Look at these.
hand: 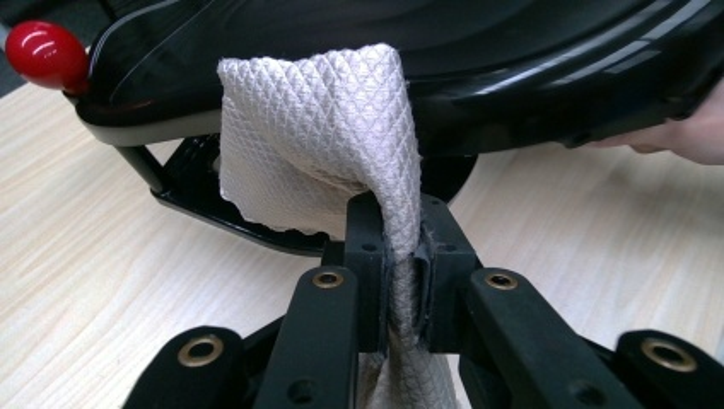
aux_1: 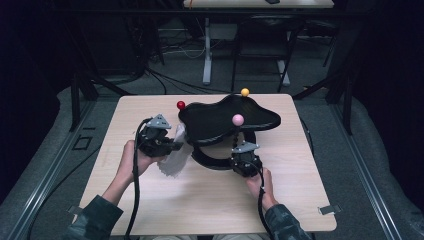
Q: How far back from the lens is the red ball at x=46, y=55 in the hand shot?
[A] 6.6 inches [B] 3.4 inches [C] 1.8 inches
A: A
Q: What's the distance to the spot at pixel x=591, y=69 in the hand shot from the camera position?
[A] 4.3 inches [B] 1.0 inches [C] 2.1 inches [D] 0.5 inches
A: A
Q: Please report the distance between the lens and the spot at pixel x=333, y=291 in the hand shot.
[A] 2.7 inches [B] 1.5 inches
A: A
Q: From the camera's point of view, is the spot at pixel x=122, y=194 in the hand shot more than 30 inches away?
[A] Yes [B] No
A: B
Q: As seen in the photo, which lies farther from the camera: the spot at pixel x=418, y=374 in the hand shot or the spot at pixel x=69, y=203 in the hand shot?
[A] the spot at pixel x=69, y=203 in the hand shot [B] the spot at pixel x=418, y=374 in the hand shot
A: A
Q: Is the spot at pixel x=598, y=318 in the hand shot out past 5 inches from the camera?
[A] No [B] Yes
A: B
